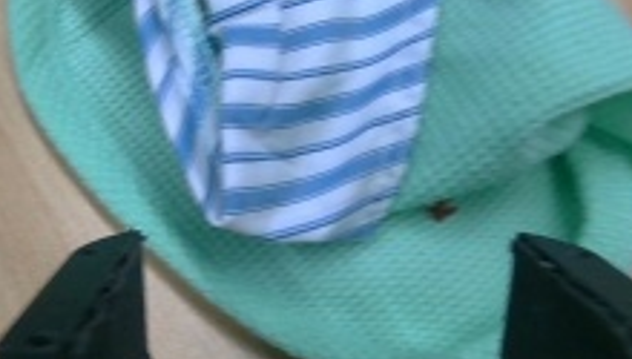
Let me know the depth of the green cloth at (527, 107). I need it in mm. 137 mm
I'd like the distance from the camera to the striped cloth at (311, 50). I need it in mm. 129 mm
What's the additional depth of the spot at pixel (10, 12) compared with the spot at pixel (294, 173) in mm? 27 mm
dist the striped cloth at (311, 50) to the green cloth at (527, 107) in mm? 47 mm
